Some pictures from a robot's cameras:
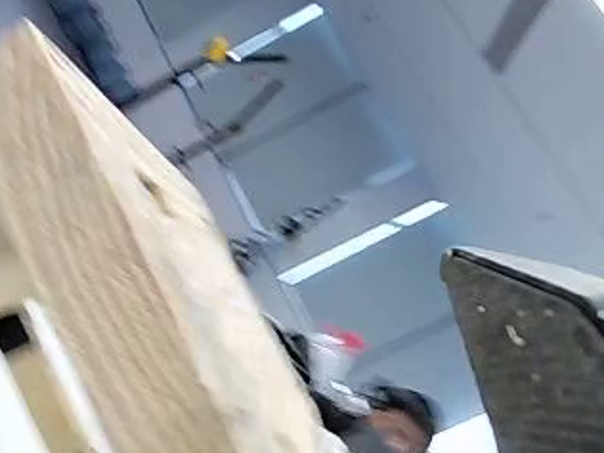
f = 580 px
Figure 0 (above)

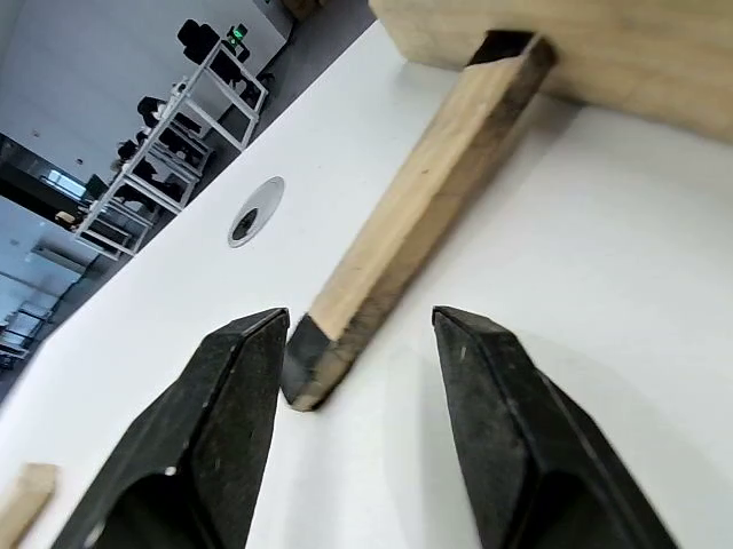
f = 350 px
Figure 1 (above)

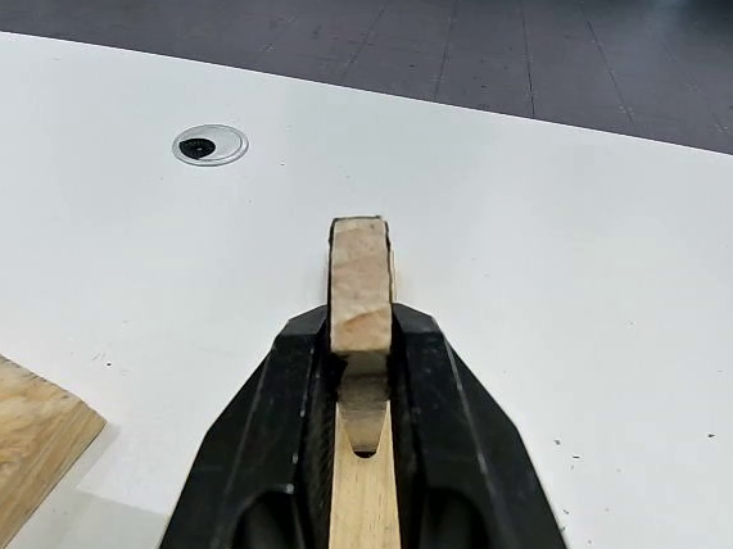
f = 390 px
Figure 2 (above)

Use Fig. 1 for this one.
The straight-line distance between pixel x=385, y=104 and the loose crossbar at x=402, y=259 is 16.7 centimeters.
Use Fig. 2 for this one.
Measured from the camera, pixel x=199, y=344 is 19.9 centimeters away.
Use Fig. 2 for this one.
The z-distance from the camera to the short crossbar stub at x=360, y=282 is 8.0 centimeters.
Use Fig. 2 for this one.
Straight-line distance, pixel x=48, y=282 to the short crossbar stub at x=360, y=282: 23.3 centimeters.
